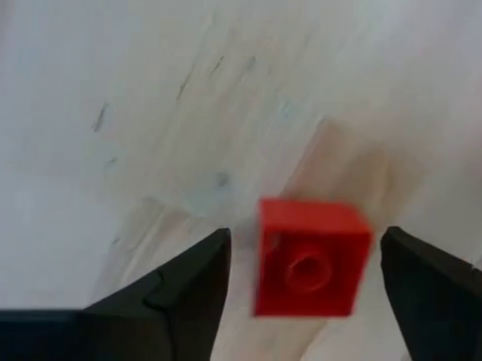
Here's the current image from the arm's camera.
Does the red block near [315, 232] measure wider than 8cm across? Return JSON.
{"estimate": false}

